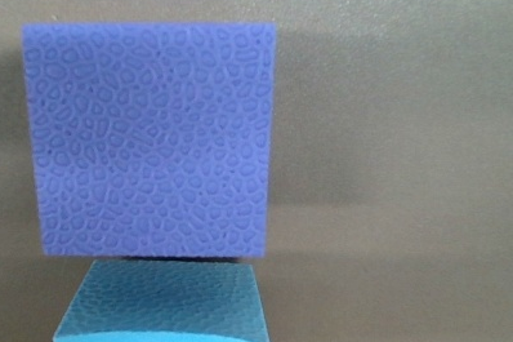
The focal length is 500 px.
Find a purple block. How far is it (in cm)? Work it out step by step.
Pixel: (151, 114)
Endpoints: (32, 140), (268, 140)
Size in pixels = 268 - 32 = 236 px
True size ≈ 5.6 cm
Distance from the camera = focal length * true size / size in pixels = 500 * 5.6 / 236 = 11.9 cm
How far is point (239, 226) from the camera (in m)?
0.13
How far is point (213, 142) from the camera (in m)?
0.12
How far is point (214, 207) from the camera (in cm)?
12.4
